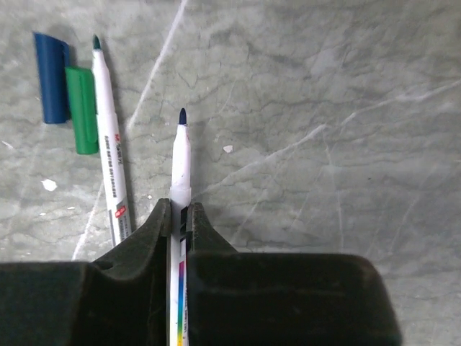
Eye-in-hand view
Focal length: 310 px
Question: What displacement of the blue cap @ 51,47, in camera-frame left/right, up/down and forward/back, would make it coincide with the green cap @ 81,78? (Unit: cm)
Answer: 1.4 cm to the right; 1.5 cm down; 0.0 cm forward.

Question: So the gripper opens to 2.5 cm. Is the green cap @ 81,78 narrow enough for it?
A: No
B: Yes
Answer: B

